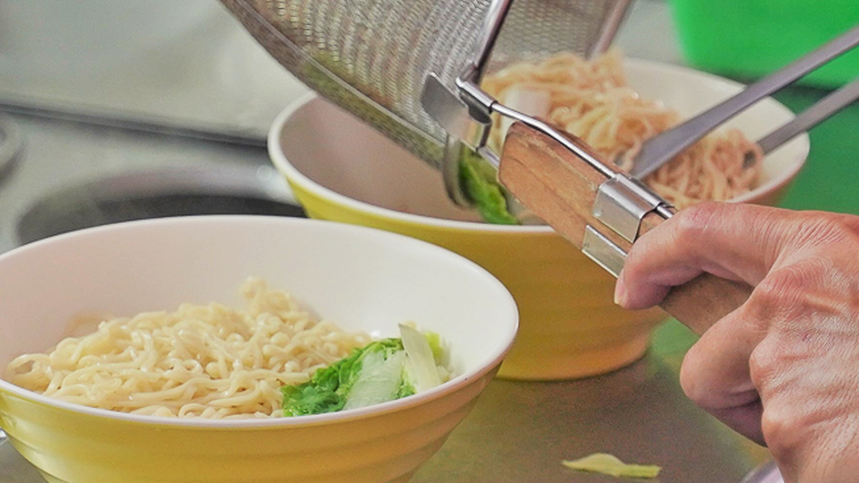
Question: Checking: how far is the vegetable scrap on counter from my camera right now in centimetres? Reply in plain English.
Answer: Roughly 71.2 centimeters from the viewpoint.

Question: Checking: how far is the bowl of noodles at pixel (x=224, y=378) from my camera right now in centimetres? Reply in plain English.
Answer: Roughly 65.9 centimeters from the viewpoint.

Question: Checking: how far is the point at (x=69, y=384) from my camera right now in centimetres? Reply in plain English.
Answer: Roughly 63.7 centimeters from the viewpoint.

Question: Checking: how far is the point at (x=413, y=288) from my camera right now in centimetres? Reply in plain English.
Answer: Roughly 70.5 centimeters from the viewpoint.

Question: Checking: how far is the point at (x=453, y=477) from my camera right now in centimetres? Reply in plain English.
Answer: Roughly 70.1 centimeters from the viewpoint.

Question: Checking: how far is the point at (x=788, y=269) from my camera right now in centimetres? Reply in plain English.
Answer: Roughly 57.7 centimeters from the viewpoint.

